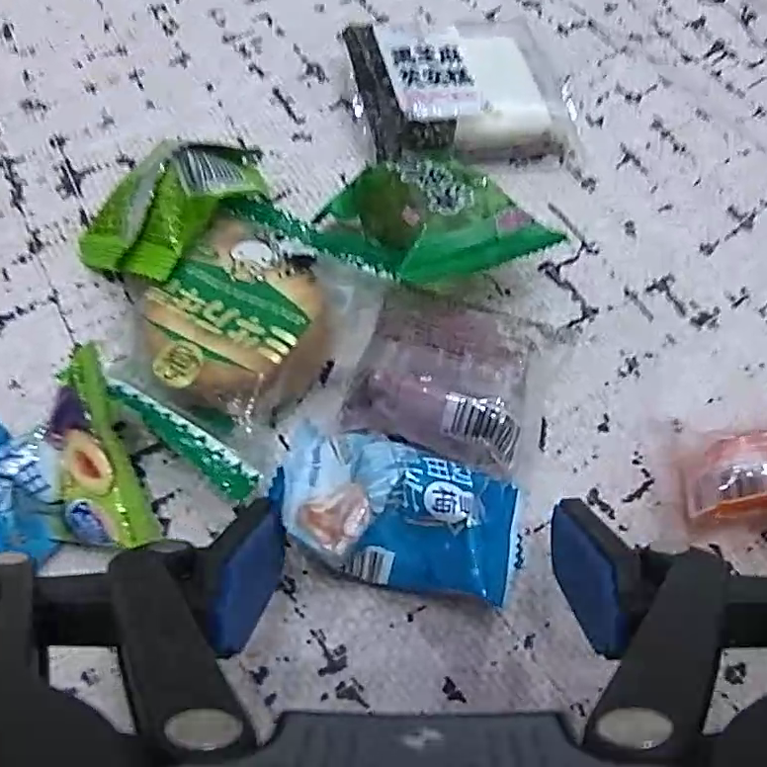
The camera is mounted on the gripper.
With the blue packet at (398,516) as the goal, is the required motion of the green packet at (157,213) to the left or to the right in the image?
right
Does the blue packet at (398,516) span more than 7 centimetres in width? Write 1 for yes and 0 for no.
0
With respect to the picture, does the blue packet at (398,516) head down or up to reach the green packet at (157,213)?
up
